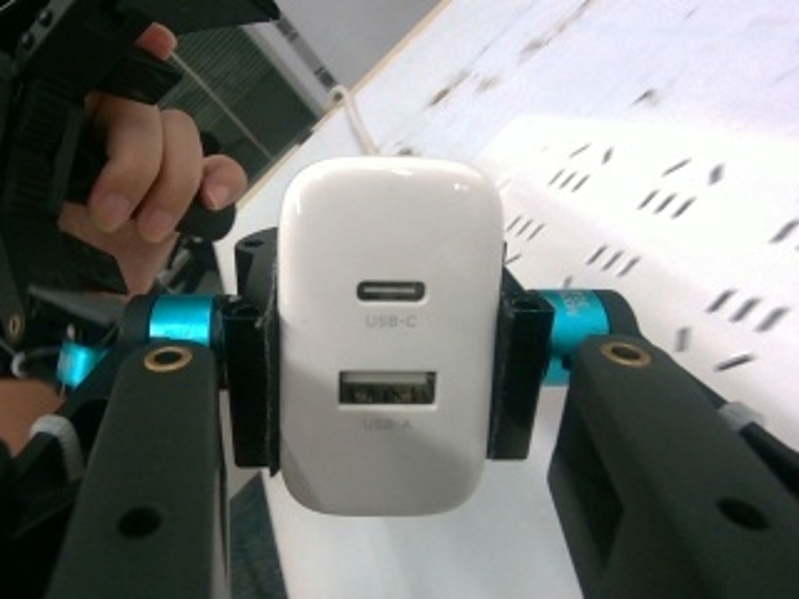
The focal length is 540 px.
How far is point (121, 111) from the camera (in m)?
0.173
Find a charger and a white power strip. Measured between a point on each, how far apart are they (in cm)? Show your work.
Charger: pixel (390, 230), depth: about 8.1 cm
White power strip: pixel (690, 218), depth: about 16.5 cm
Difference in the image plane: about 10.3 cm
Depth difference = 16.5 - 8.1 = 8.4 cm
Straight-line distance = sqrt(difference in the image plane^2 + depth difference^2) = sqrt(10.3^2 + 8.4^2) = 13.3 cm
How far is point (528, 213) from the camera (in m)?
0.215
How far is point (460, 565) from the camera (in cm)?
17.8
